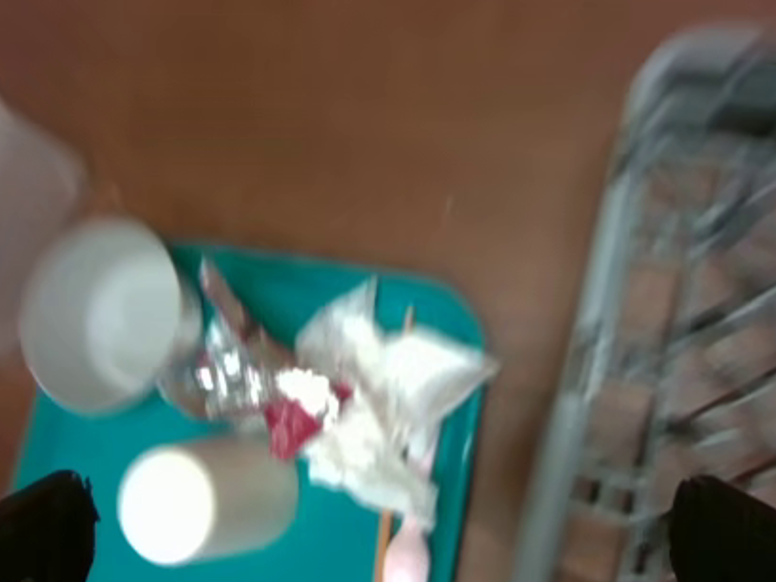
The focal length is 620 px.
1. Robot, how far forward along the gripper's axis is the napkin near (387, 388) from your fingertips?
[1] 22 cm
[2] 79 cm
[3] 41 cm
[1]
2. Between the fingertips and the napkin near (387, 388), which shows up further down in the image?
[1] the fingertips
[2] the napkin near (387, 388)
[1]
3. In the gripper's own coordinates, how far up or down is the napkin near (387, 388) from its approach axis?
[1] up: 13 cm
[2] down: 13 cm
[2]
